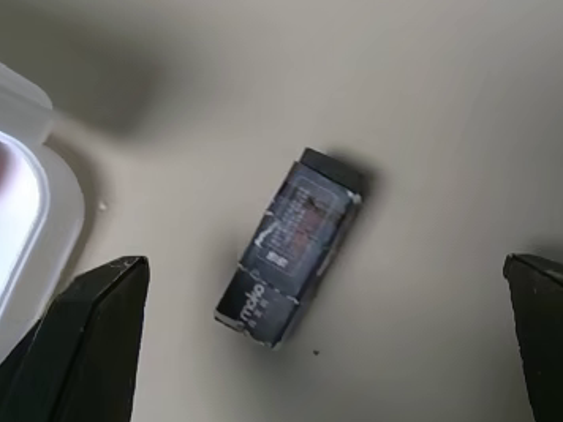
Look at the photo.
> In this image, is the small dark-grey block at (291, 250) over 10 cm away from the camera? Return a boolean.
True
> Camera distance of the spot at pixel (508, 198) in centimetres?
13.4 cm.
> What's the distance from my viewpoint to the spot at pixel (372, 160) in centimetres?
14.1 cm.
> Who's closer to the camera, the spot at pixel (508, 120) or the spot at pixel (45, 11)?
The spot at pixel (508, 120).
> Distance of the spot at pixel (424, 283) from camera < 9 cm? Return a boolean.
False
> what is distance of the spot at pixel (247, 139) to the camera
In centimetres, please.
14.8 cm.
